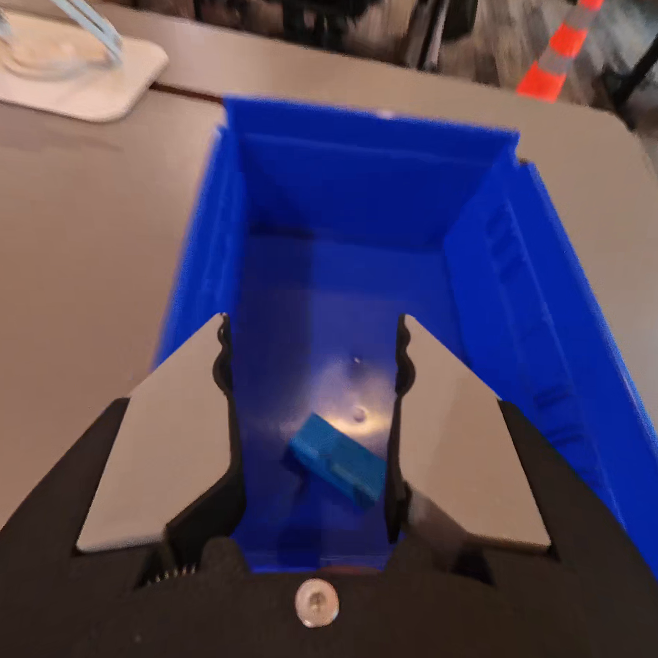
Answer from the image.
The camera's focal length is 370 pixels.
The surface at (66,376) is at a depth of 240 mm.
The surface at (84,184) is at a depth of 336 mm.
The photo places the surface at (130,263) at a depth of 297 mm.
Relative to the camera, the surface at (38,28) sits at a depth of 452 mm.
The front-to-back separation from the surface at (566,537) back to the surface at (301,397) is 194 mm.
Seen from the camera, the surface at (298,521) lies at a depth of 213 mm.
